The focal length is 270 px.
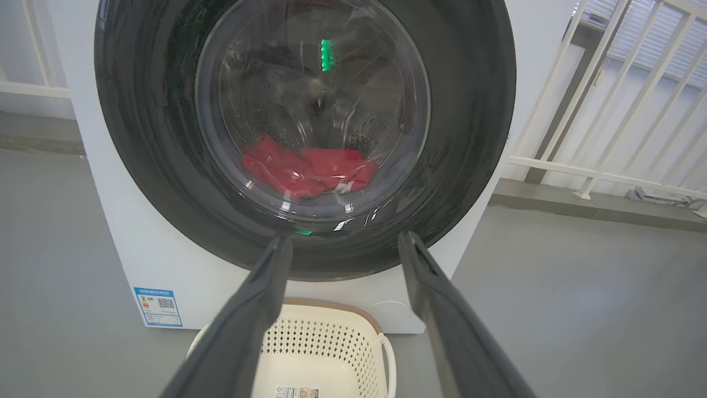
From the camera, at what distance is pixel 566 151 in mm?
1310

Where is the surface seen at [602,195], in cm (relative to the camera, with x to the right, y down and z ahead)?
(138.9, 0.8, 144.6)

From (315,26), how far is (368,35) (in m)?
0.065

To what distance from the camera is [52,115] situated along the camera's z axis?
95.8 cm

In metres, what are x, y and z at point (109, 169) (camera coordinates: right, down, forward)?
(-0.314, -0.031, 0.342)

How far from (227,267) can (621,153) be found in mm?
1813

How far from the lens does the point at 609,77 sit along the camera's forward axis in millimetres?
1117

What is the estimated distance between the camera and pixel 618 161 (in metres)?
1.327

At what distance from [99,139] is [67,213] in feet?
2.157

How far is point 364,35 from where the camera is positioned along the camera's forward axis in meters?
0.323

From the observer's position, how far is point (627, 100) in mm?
1167

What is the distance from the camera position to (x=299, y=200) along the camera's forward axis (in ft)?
1.443

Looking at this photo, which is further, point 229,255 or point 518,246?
point 518,246

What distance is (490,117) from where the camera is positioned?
1.078 ft

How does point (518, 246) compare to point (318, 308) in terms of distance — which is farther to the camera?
point (518, 246)

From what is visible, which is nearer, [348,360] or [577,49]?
[348,360]

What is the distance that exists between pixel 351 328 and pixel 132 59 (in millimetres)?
500
